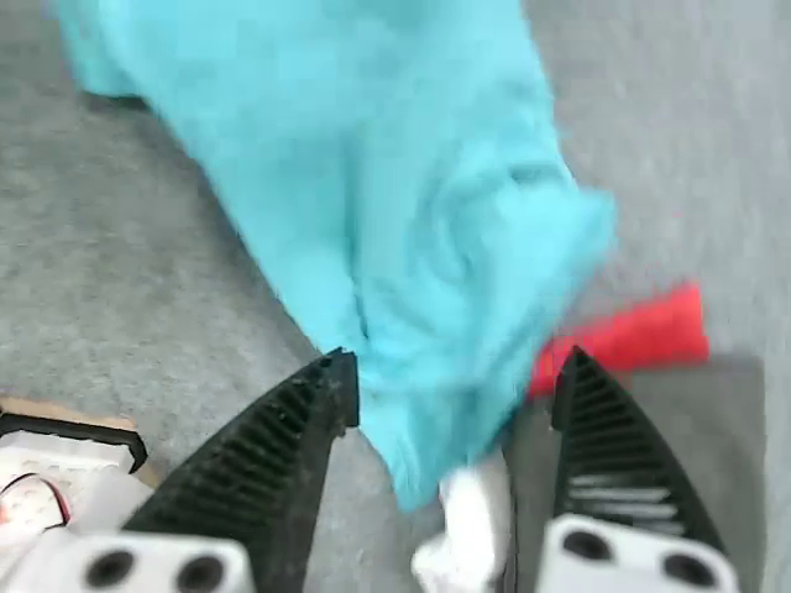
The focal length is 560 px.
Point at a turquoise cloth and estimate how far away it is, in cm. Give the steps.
Location: (396, 210)
Endpoints: (246, 246), (527, 32)
Size in the image = sqrt((527 - 246)**2 + (246 - 32)**2) = 353 px
Actual size ~ 15.1 cm
Distance = focal length * actual size / size in the image = 560 * 15.1 / 353 = 24.0 cm
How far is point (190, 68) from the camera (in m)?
0.221
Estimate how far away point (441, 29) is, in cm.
23.1
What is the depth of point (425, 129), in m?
0.242
